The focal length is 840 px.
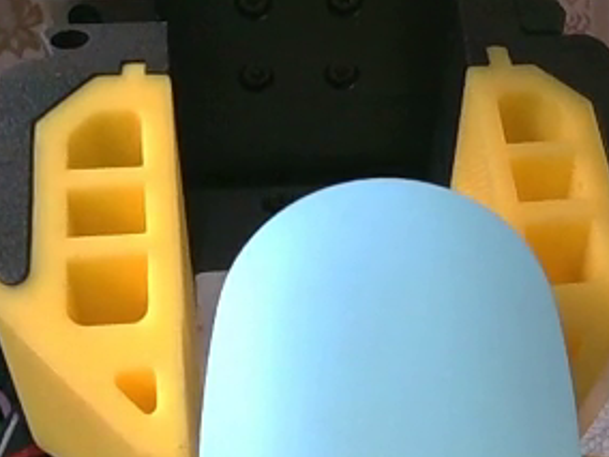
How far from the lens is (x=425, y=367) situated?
8.7 centimetres

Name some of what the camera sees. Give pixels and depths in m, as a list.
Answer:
- case [389, 432]: 0.084 m

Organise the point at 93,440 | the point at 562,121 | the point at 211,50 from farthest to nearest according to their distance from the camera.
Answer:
the point at 211,50 → the point at 562,121 → the point at 93,440

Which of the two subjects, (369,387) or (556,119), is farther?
(556,119)

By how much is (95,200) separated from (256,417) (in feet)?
0.154

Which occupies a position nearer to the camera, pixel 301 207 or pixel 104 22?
pixel 301 207

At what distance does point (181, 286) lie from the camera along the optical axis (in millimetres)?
113

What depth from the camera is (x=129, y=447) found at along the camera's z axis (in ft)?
0.341

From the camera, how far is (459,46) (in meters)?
0.142

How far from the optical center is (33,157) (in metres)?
0.122

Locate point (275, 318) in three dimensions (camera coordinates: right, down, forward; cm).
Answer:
(-0.3, 1.0, 9.3)

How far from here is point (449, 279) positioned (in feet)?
0.308

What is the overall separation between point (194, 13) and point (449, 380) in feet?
0.294

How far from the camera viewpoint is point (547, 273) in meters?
0.124

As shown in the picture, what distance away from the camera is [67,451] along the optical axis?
4.50 inches

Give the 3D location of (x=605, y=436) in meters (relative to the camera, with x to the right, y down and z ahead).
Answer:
(0.172, 0.119, 0.468)

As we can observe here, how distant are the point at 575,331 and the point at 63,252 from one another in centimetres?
7.0

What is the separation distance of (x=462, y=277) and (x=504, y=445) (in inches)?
0.77
